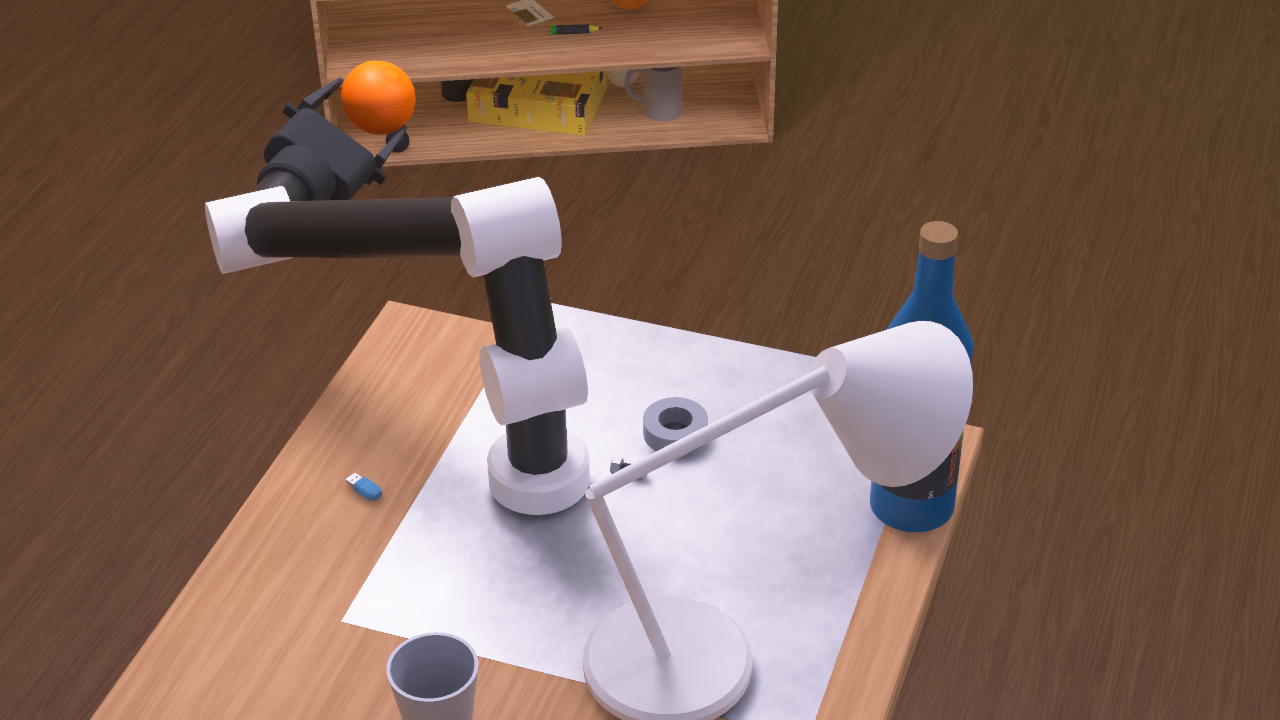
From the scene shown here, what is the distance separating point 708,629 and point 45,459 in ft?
5.561

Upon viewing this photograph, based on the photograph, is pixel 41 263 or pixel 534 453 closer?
pixel 534 453

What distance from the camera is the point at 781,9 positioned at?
412.6cm

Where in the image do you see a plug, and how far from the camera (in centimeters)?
(364, 487), 188.0 centimeters

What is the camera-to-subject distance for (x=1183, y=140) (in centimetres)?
375.5

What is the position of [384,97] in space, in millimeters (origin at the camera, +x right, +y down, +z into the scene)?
(-269, -277, 2194)

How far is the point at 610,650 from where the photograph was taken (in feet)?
5.624

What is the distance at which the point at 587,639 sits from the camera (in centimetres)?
173.0

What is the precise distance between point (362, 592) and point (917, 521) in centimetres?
48.8

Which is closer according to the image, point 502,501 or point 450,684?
point 450,684

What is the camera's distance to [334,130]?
84.06 inches

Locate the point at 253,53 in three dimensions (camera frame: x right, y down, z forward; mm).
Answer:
(-746, -592, 4020)

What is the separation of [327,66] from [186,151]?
32.9cm

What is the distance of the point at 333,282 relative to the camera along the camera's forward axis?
3.460m

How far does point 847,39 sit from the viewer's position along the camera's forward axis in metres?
4.036

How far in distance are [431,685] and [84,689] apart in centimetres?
125.7

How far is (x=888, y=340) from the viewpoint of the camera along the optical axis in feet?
5.248

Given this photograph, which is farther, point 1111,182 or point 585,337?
point 1111,182
